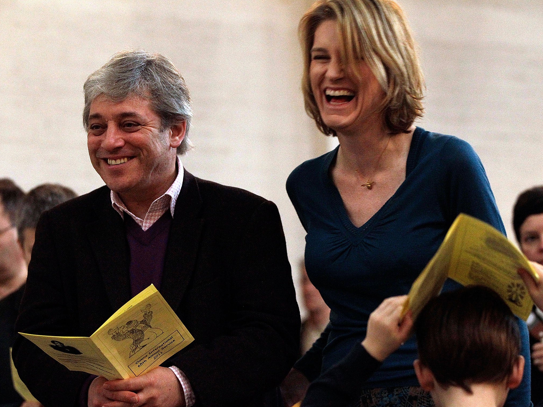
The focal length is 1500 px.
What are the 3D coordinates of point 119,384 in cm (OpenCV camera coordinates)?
(-47, 55, 457)

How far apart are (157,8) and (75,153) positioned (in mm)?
1482

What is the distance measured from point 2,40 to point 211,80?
199 cm

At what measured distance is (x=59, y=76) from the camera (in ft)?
41.4

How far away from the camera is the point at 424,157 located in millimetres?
4680

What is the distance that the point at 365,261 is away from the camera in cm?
454

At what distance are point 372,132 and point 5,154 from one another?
7.96m

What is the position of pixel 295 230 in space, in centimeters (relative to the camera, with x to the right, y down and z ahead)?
(21, 25, 1351)

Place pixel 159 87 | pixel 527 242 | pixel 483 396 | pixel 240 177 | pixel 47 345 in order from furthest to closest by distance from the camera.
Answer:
pixel 240 177 > pixel 527 242 > pixel 159 87 > pixel 47 345 > pixel 483 396

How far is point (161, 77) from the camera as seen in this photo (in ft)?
17.5

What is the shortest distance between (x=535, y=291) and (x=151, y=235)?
2049 mm

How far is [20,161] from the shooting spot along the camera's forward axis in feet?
41.1

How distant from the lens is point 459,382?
3.61 metres

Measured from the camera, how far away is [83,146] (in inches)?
502

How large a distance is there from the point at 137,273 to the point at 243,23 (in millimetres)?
8505

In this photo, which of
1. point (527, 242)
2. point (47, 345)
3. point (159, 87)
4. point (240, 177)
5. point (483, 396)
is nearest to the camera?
point (483, 396)

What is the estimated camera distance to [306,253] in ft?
16.2

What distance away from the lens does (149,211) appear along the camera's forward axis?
5.42m

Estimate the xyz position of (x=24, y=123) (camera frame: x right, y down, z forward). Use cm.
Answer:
(-206, -67, 1252)

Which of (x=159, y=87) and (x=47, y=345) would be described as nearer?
(x=47, y=345)

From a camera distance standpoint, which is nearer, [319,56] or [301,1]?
[319,56]

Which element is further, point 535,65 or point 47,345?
point 535,65

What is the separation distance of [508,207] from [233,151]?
2.60 m
